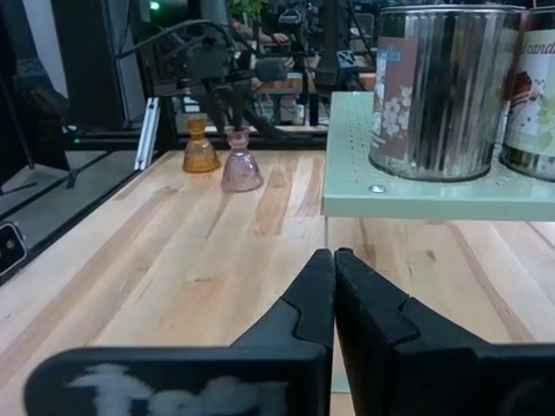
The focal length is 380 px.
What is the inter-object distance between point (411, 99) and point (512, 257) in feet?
0.961

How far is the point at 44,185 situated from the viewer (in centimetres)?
273.2

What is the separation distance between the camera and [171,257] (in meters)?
0.433

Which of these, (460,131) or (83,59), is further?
(83,59)

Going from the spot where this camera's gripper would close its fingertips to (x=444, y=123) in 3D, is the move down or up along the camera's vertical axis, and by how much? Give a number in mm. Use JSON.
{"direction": "up", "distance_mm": 64}

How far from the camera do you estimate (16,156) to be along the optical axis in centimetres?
272.0

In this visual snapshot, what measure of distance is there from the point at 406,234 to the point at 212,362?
44.4 cm

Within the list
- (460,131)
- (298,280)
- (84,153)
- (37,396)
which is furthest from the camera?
(84,153)

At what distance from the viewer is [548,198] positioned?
18.3 cm

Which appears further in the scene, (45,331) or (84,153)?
(84,153)

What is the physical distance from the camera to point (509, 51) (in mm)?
187

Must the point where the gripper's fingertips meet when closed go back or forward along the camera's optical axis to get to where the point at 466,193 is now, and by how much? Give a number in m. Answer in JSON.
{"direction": "forward", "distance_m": 0.084}

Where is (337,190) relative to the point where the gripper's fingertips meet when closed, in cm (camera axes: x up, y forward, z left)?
(2.9, 9.6, -1.4)

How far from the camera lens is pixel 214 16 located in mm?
510

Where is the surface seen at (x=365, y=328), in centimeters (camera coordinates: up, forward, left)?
(-2.4, 7.3, -1.8)

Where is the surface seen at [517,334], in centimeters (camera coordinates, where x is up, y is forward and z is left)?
(-10.5, 29.7, -20.0)

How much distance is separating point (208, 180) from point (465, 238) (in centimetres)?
40.0

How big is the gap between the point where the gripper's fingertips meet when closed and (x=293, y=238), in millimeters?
347

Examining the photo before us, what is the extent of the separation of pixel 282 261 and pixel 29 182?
3003mm

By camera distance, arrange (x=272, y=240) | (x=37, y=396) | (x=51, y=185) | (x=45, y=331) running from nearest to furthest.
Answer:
(x=37, y=396) < (x=45, y=331) < (x=272, y=240) < (x=51, y=185)

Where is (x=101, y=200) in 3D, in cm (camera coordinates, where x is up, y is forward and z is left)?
(1.1, 58.0, 26.2)

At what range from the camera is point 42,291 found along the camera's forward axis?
387 millimetres

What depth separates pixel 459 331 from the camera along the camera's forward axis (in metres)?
0.061

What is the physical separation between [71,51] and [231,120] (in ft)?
9.411

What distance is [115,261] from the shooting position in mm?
429

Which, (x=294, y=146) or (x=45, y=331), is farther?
(x=294, y=146)

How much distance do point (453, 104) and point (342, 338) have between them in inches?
5.83
